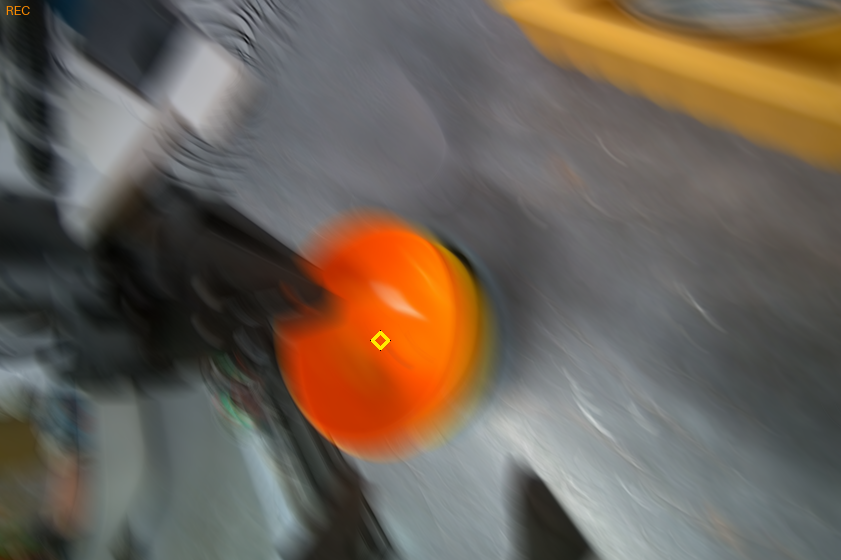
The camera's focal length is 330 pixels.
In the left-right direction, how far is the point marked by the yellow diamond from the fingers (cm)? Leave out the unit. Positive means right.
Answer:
-3.6
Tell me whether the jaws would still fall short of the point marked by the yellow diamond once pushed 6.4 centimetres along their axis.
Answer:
yes
